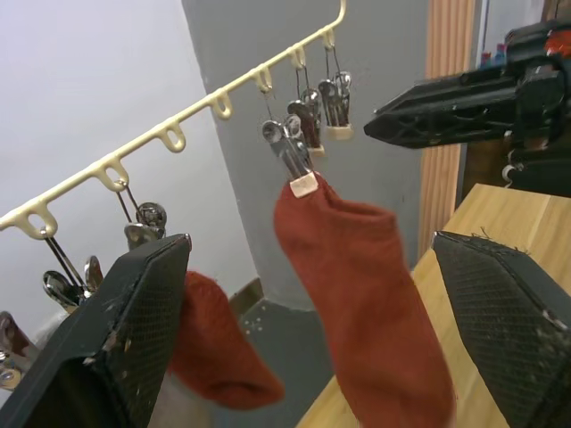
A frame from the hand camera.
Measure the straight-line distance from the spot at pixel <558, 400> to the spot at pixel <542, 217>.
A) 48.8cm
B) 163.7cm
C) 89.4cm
A)
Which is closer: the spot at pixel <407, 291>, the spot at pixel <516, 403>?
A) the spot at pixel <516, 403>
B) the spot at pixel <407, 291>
A)
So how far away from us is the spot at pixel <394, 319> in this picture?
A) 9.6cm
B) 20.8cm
B)
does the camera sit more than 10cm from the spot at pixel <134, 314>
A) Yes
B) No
B)
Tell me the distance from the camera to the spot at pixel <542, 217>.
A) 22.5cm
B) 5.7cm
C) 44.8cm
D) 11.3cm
C)
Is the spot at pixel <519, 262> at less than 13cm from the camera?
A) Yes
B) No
A)
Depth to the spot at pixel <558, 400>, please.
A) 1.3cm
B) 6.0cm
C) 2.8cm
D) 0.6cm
B)
